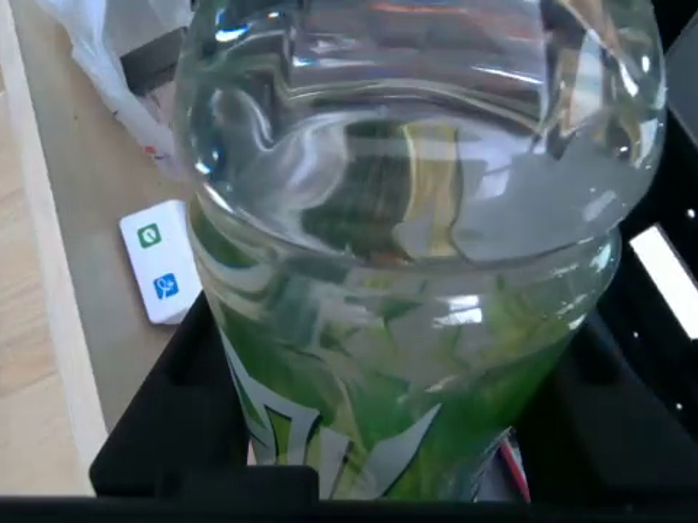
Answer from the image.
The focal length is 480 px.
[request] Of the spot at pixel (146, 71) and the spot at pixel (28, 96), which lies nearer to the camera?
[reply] the spot at pixel (28, 96)
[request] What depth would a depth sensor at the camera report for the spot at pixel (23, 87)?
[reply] 29.8 centimeters
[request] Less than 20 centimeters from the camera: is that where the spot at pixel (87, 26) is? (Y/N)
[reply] N
